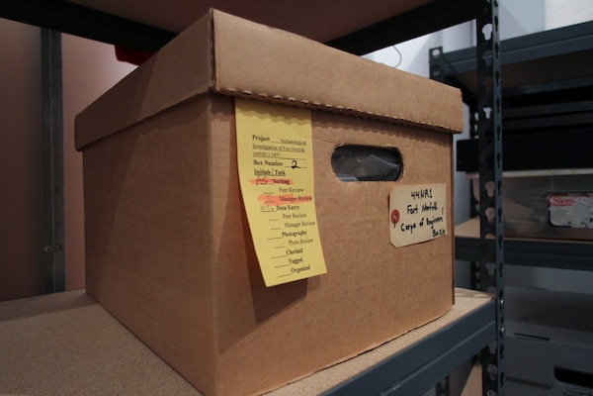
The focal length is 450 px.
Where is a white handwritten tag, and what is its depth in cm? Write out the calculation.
Position in the image: (417, 213)
Edge pixels: (392, 244), (443, 183)
Span in pixels = √((443 - 392)² + (244 - 183)²) = 80 px
Physical span ≈ 8.3 cm
Depth = focal length × physical span / span in pixels = 450 × 8.3 / 80 = 46.7 cm
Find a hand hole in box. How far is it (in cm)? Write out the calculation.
Position in the image: (367, 163)
Edge pixels: (331, 161), (402, 165)
Span in pixels = √((402 - 331)² + (165 - 161)²) = 71 px
Physical span ≈ 7.1 cm
Depth = focal length × physical span / span in pixels = 450 × 7.1 / 71 = 45.0 cm
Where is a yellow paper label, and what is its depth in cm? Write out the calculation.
Position in the image: (279, 189)
Edge pixels: (263, 102), (293, 280)
Span in pixels = √((293 - 263)² + (280 - 102)²) = 181 px
Physical span ≈ 13.9 cm
Depth = focal length × physical span / span in pixels = 450 × 13.9 / 181 = 34.6 cm
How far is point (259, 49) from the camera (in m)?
0.332
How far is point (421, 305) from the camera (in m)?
0.484
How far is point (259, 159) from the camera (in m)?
0.336
